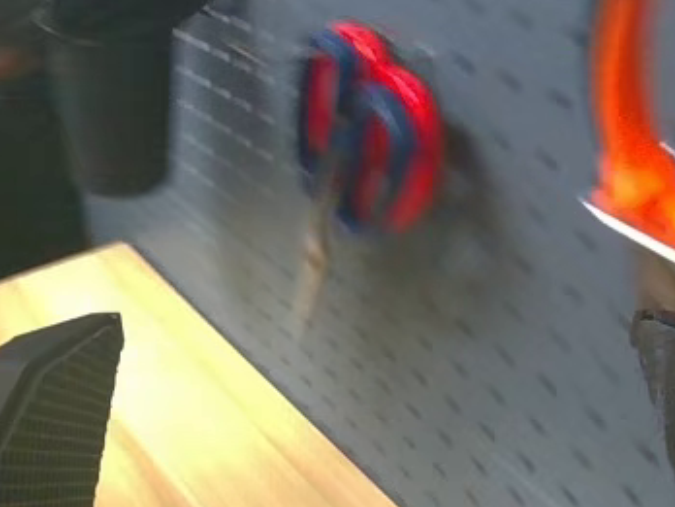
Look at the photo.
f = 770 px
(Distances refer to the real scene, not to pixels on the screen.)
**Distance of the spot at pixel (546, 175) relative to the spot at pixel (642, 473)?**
Around 4.6in.

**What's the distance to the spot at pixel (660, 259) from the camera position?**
9.8in or so.

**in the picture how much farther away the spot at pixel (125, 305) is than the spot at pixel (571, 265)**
It's 12.7in deeper.

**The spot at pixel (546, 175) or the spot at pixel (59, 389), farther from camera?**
The spot at pixel (546, 175) is further away.

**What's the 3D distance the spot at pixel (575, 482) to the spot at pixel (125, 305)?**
Best guess: 15.6in.

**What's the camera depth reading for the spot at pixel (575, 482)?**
Looks like 12.6in.

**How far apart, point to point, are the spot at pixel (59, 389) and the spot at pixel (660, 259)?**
Estimated: 8.5in.

